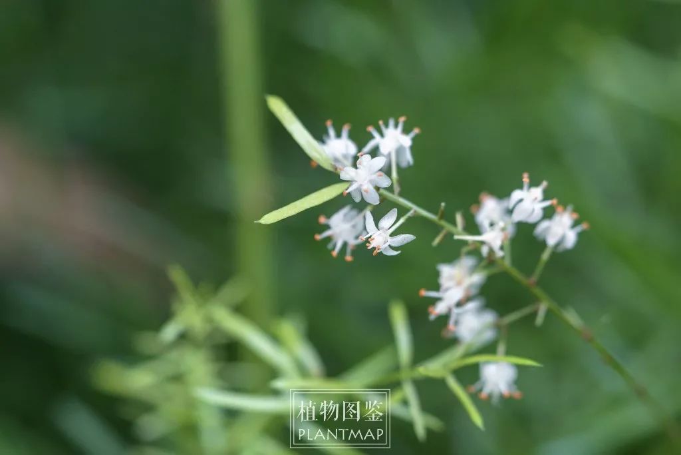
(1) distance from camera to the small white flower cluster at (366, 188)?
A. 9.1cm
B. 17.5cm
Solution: B
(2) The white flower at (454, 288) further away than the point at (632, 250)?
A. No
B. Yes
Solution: A
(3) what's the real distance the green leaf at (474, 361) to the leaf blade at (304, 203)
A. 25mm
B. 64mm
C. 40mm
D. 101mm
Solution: C
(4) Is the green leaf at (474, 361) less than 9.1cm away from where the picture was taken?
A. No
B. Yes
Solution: A
